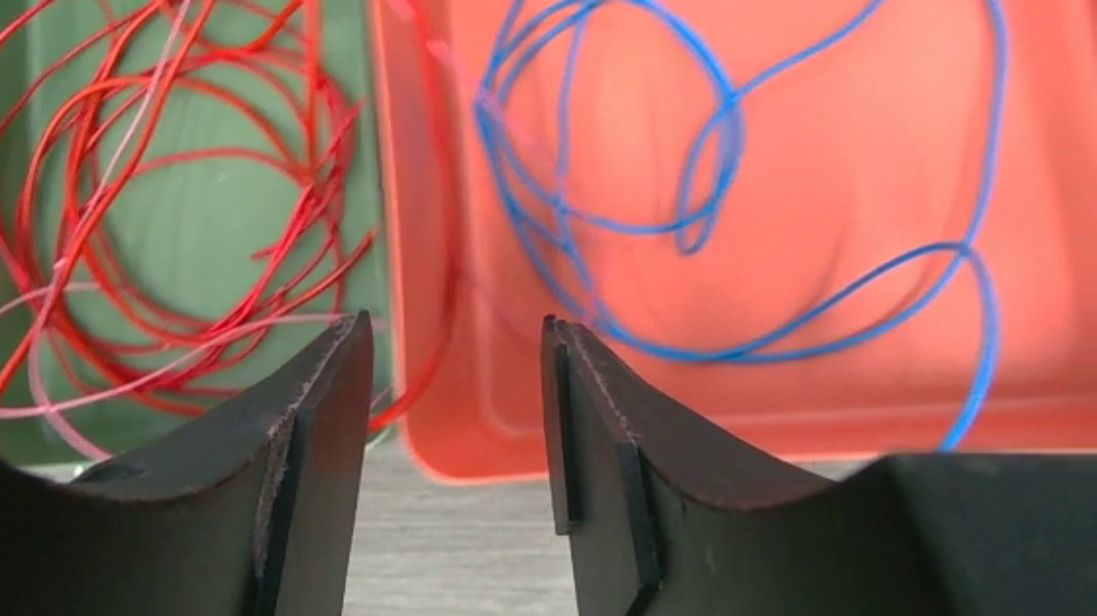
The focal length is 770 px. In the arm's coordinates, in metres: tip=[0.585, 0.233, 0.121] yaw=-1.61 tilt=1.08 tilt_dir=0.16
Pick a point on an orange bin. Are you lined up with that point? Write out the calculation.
Orange bin: pixel (864, 148)
Spot straight below the gripper: (564, 359)
Gap right in the picture ≈ 0.088 m
Gap up in the picture ≈ 0.058 m
Picture right, in the arm's axes = (cos(yaw), sin(yaw)) = (cos(-1.61), sin(-1.61)) = (-0.039, -0.999)
Picture up, in the arm's axes = (-sin(yaw), cos(yaw)) = (0.999, -0.039)
Move = gap right · picture right + gap up · picture up = 0.088 · (-0.039, -0.999) + 0.058 · (0.999, -0.039) = (0.055, -0.090) m
Target = tip + move = (0.585, 0.233) + (0.055, -0.090) = (0.640, 0.143) m
Distance to move = √(0.055² + (-0.090)²) = 0.105 m
Lined up (within 0.02 m)? 0.105 ≥ 0.02, so no
